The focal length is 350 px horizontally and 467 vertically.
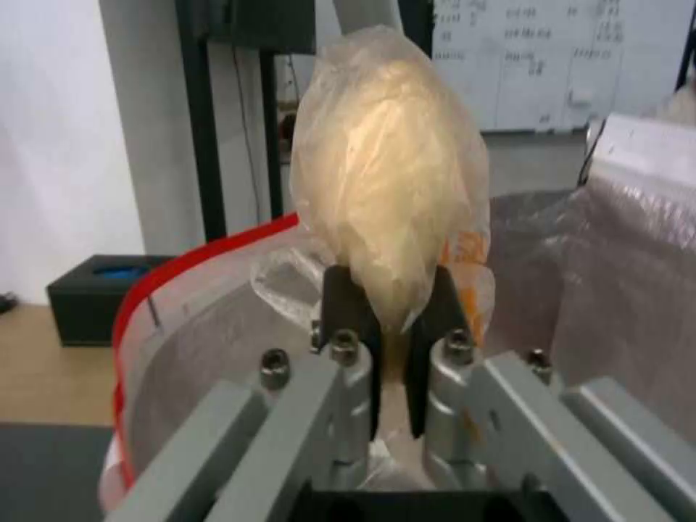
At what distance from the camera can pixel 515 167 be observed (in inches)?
110.22

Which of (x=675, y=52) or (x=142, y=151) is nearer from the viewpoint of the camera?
(x=142, y=151)

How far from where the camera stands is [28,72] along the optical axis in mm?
664

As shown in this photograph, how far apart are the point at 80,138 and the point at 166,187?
17.2 cm

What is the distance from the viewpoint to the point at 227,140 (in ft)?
3.735

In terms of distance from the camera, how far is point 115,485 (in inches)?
6.36

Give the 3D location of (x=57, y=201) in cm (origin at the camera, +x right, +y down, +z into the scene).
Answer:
(-60.7, -9.5, 73.2)

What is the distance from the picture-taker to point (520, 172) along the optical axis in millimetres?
2808

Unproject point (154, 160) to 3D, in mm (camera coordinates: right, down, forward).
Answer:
(-429, -168, 775)

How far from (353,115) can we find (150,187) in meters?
0.786

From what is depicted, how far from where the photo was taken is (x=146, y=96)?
0.745 metres

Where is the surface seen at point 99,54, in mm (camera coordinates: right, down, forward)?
(-459, -287, 646)

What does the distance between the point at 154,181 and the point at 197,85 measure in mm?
186

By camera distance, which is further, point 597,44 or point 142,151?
point 597,44

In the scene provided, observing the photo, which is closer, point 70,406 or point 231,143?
point 70,406

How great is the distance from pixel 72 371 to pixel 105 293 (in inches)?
4.44

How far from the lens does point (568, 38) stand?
93.51 inches

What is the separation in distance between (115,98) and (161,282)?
60.6 centimetres

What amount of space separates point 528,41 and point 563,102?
417 millimetres

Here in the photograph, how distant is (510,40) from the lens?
239.9cm

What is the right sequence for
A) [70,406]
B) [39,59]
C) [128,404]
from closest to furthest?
[128,404]
[70,406]
[39,59]

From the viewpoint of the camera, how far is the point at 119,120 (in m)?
0.680

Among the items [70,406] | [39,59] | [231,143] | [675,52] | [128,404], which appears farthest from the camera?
[675,52]
